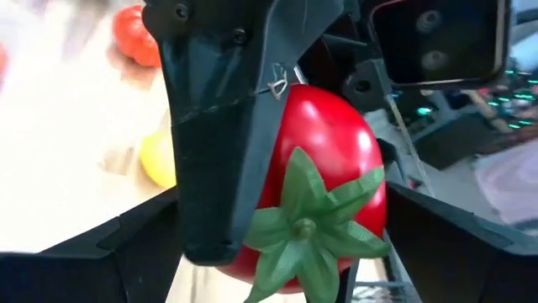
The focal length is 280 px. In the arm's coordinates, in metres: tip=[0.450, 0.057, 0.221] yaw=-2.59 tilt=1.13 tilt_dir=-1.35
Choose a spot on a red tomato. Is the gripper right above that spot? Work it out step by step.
Red tomato: at (324, 127)
Where the gripper would land: (295, 197)
Gap right in the image ≈ -0.019 m (measured parallel to the ground, though from here the point appears right of the landing spot)
Gap up in the image ≈ -0.001 m
Image right, in the arm's axes = (cos(yaw), sin(yaw)) = (cos(-2.59), sin(-2.59)) = (-0.852, -0.524)
Image up, in the arm's axes = (-sin(yaw), cos(yaw)) = (0.524, -0.852)
Move = gap right · image right + gap up · image up = -0.019 · (-0.852, -0.524) + (-0.001) · (0.524, -0.852) = (0.016, 0.011) m
New position = tip + move = (0.450, 0.057) + (0.016, 0.011) = (0.466, 0.068) m
Distance to move = √(0.016² + 0.011²) = 0.019 m
Lined up (within 0.02 m)? 0.019 < 0.02, so yes
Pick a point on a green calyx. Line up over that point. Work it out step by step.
Green calyx: at (305, 234)
Where the gripper would land: (295, 197)
Gap right in the image ≈ -0.017 m (measured parallel to the ground, though from here the point appears right of the landing spot)
Gap up in the image ≈ -0.026 m
Image right, in the arm's axes = (cos(yaw), sin(yaw)) = (cos(-2.59), sin(-2.59)) = (-0.852, -0.524)
Image up, in the arm's axes = (-sin(yaw), cos(yaw)) = (0.524, -0.852)
Move = gap right · image right + gap up · image up = -0.017 · (-0.852, -0.524) + (-0.026) · (0.524, -0.852) = (0.001, 0.031) m
New position = tip + move = (0.450, 0.057) + (0.001, 0.031) = (0.451, 0.088) m
Distance to move = √(0.001² + 0.031²) = 0.031 m
Lined up before the move (within 0.02 m)? 0.031 ≥ 0.02, so no
